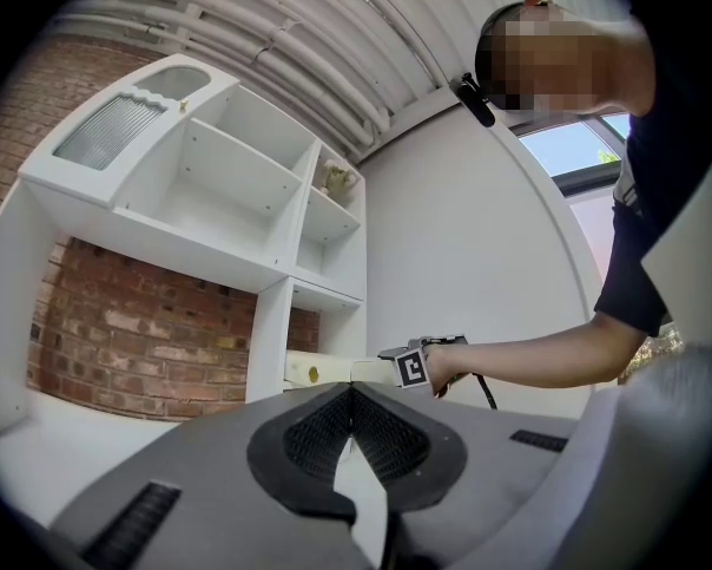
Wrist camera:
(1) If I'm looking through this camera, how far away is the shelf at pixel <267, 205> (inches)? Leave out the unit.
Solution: 24.3
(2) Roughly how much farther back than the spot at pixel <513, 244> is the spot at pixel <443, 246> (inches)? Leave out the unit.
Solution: 8.7
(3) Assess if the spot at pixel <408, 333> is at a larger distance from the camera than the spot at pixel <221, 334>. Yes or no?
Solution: yes
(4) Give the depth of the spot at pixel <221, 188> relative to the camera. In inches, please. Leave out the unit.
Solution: 19.9
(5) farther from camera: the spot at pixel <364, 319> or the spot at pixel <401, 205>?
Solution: spot at pixel <401, 205>
